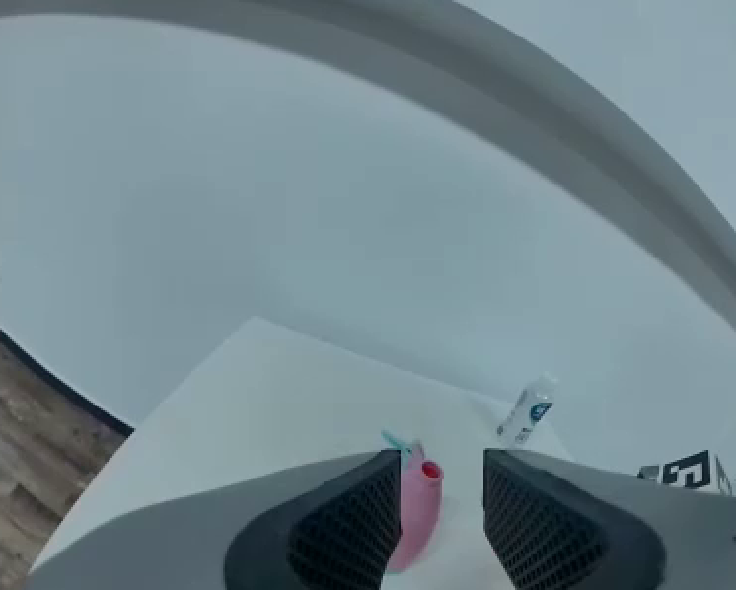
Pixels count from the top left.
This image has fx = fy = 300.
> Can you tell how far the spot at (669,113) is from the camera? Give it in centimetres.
Roughly 35.7 cm
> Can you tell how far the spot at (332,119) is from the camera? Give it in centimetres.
Roughly 60.4 cm
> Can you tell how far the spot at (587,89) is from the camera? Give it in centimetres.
Roughly 39.8 cm
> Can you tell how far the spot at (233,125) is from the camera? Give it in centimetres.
Roughly 63.0 cm
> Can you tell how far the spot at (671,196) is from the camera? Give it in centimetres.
Roughly 49.6 cm
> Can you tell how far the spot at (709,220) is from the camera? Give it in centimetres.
Roughly 44.0 cm
